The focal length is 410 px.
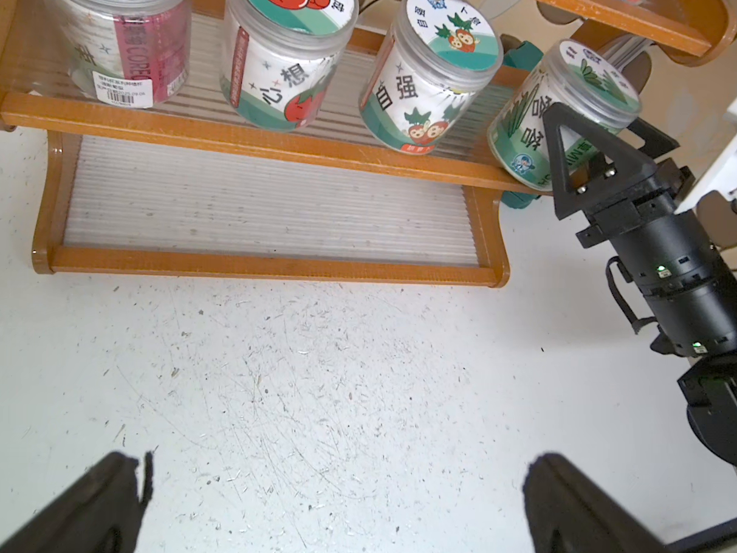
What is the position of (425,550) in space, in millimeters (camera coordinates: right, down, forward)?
(51, 237, 405)

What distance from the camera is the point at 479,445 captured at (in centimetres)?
46.2

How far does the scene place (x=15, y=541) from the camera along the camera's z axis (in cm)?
6.6

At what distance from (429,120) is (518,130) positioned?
0.284 ft

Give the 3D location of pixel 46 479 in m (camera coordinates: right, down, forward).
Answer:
(-0.247, 0.144, 0.304)

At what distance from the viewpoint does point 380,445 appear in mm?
418

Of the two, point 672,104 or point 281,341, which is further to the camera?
point 672,104

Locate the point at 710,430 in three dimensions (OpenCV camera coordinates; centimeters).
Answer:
(23.9, 10.0, 31.7)

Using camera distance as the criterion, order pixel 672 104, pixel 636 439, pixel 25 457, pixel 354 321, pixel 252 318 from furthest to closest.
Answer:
pixel 672 104 → pixel 636 439 → pixel 354 321 → pixel 252 318 → pixel 25 457

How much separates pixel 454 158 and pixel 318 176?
0.598ft

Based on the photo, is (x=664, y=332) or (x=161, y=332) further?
(x=161, y=332)

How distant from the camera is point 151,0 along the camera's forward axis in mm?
202

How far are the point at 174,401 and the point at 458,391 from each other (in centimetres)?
29.4

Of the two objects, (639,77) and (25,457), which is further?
(639,77)

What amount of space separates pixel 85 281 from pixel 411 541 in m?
0.374

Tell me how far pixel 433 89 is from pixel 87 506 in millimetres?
285

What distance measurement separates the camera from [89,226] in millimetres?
367

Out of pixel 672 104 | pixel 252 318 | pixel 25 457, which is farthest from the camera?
pixel 672 104

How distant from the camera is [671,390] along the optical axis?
23.99 inches

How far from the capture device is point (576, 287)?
60.2 centimetres

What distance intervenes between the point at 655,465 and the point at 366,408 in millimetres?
389

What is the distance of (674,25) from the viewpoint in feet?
0.999

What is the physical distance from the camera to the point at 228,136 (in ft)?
0.907
